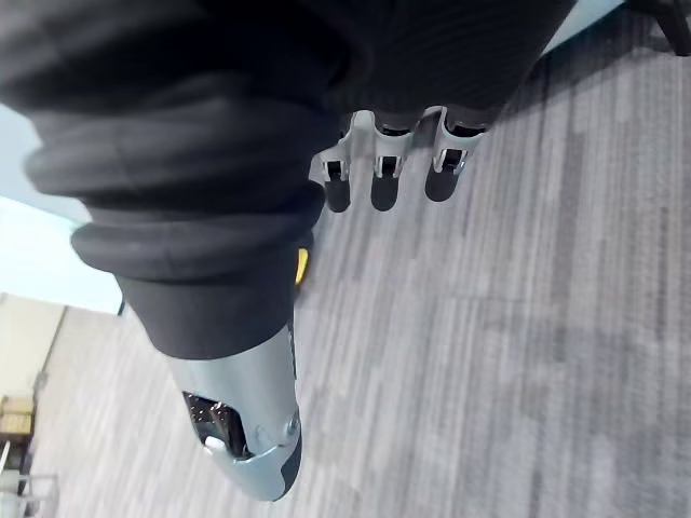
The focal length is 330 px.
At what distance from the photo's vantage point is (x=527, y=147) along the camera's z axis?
2.464 feet

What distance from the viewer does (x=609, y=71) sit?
66.7 centimetres

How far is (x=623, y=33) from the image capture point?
667mm

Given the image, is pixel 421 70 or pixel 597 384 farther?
pixel 597 384

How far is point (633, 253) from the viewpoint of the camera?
552mm

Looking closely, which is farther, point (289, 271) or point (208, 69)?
point (289, 271)

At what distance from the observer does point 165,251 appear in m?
0.04

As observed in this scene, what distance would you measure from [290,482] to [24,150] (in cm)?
130.6

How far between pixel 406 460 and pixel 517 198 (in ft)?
2.09

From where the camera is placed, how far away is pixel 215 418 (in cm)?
6.2

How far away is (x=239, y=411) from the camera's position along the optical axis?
6.3 centimetres

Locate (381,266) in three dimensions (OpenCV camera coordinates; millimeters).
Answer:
(132, -13, 965)

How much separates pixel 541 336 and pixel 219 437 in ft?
2.26

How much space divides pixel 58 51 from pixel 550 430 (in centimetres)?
72.3

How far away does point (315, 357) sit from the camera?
3.415 ft

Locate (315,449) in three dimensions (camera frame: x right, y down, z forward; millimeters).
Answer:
(-60, 505, 915)

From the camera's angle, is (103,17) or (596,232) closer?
(103,17)

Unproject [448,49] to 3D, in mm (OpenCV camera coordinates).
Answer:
(20, -39, 57)

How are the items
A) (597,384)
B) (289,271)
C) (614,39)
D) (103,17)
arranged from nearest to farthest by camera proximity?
(103,17) < (289,271) < (597,384) < (614,39)

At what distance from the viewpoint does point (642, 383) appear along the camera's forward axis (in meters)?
0.49

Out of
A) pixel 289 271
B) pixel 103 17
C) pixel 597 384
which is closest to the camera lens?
pixel 103 17

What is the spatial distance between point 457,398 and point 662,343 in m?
0.35

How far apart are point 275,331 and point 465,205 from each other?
33.54 inches
